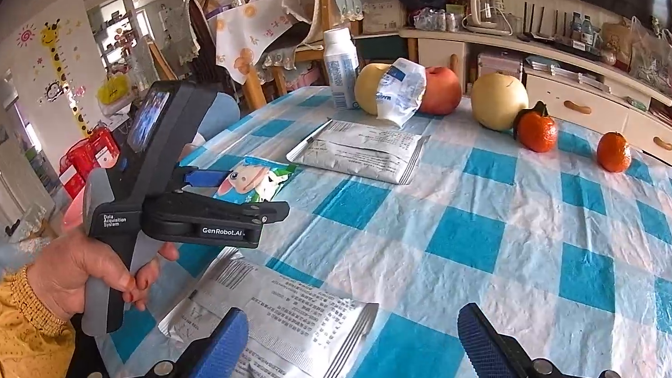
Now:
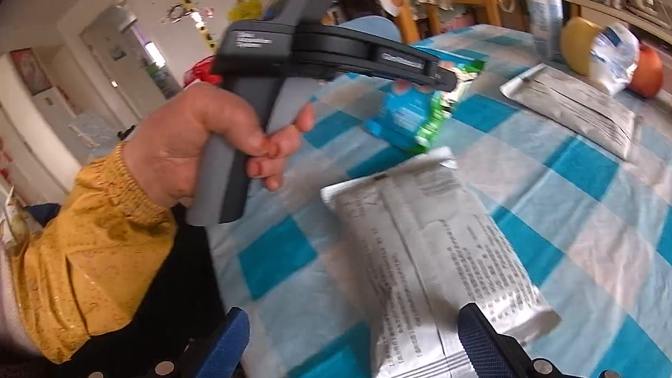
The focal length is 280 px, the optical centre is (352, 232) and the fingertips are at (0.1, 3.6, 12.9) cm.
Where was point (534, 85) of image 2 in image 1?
[315, 145]
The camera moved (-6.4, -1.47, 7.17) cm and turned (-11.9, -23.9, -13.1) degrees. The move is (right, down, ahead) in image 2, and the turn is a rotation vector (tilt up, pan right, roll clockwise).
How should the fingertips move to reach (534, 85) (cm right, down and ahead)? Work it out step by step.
Match in image 1: (315, 145)
Lens distortion: too large to triangulate
Depth by eye ≈ 20.0 cm
Right of the camera ≈ 17.5 cm
Down from the camera ≈ -14.1 cm
Offset = (right, down, depth) - fingertips = (17.5, -14.1, 20.0) - (0.1, 3.6, 12.9) = (17.4, -17.7, 7.1) cm
Between the fingers? no
